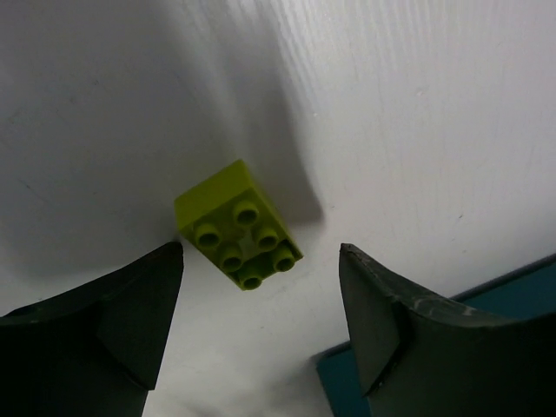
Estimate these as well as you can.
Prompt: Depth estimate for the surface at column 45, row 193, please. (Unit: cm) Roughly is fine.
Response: Roughly 12 centimetres from the viewpoint.

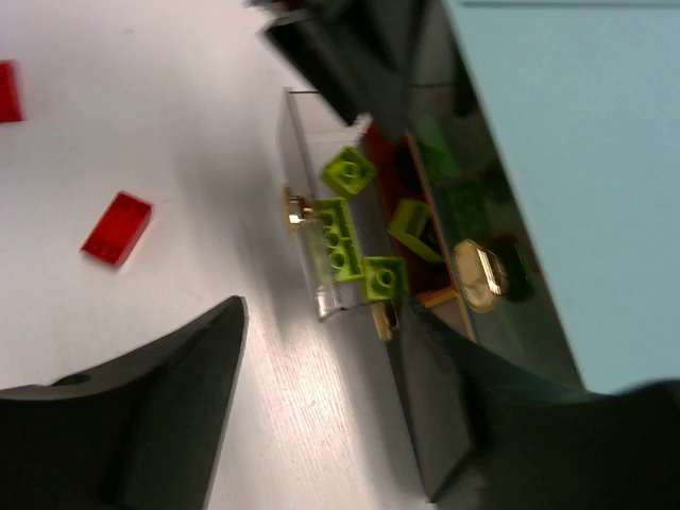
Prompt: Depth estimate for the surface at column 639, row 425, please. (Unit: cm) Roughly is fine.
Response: Roughly 4 centimetres from the viewpoint.

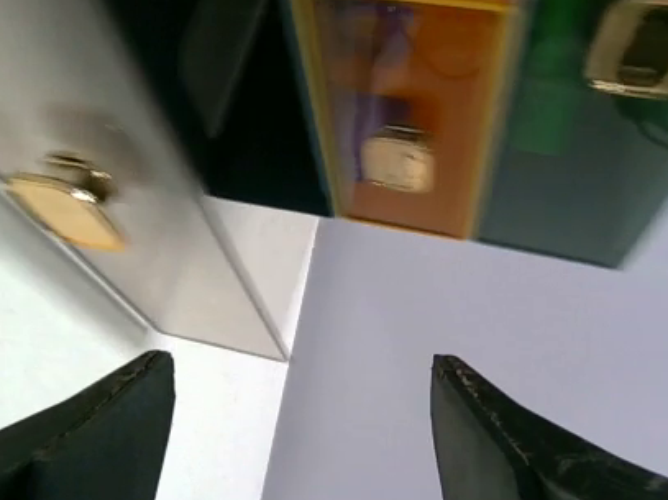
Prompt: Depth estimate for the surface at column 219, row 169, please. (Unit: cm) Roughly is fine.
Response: Roughly 37 centimetres from the viewpoint.

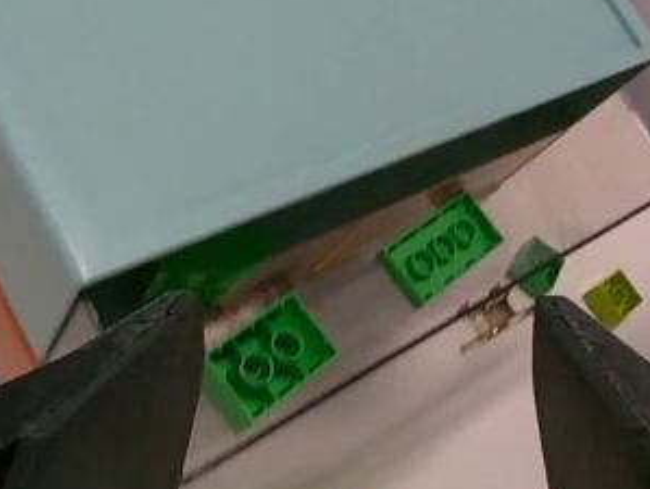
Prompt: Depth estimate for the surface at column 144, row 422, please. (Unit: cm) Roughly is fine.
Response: Roughly 12 centimetres from the viewpoint.

